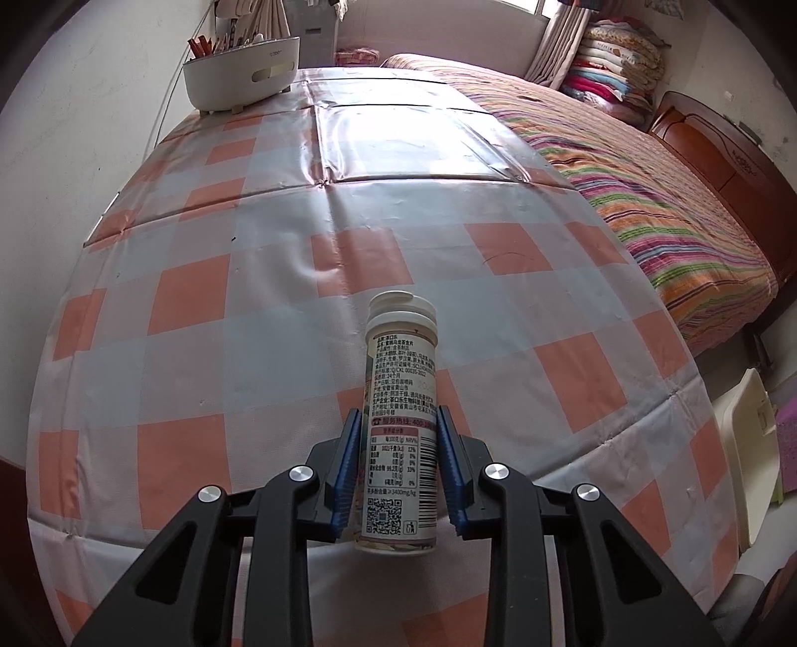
Would the white bottle make it through a 6cm-wide passage? Yes or no?

Yes.

Distance, the desk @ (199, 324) to the white bottle @ (398, 423) (centimetres)?

12.8cm.

What's the z-distance of the white bottle from the camera (centimetres)?

10.3cm.

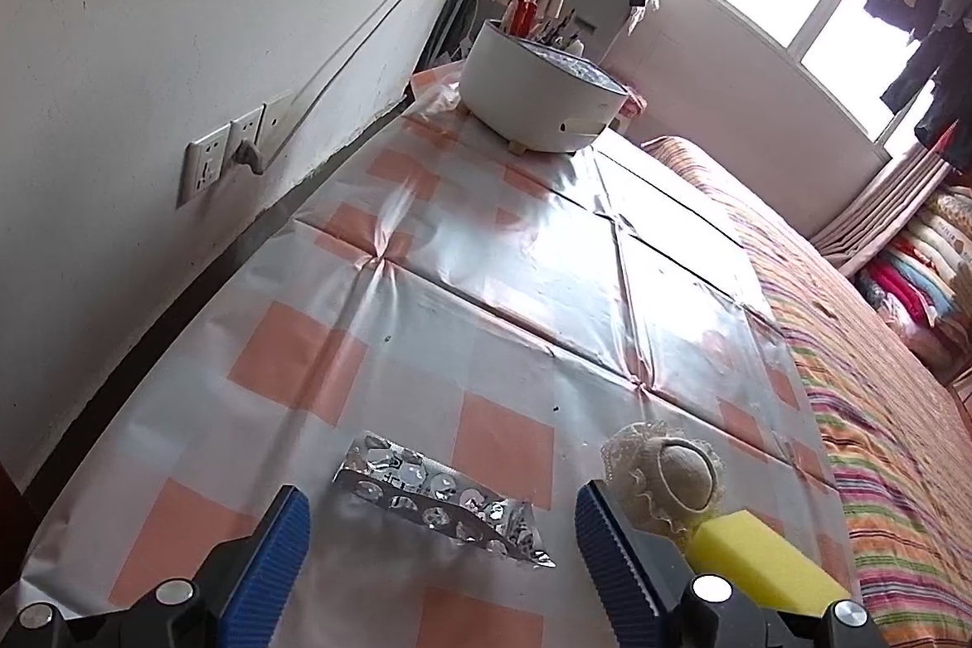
What's the z-distance of the silver foil wrapper from the camera (centimetres)?

19.5cm.

